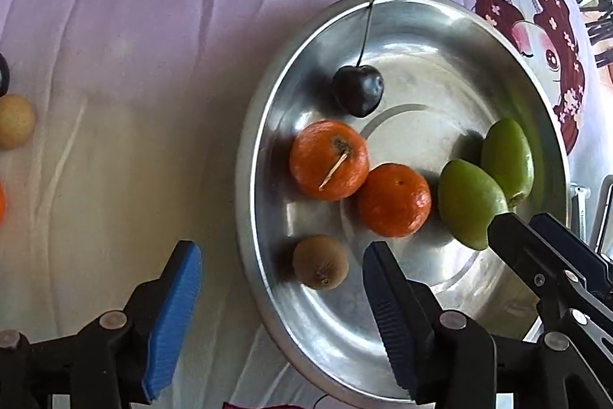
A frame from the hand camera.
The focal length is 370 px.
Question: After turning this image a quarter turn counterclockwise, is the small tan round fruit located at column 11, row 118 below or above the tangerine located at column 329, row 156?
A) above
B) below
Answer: B

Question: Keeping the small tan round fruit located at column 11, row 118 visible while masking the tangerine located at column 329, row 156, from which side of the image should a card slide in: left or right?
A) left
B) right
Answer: B

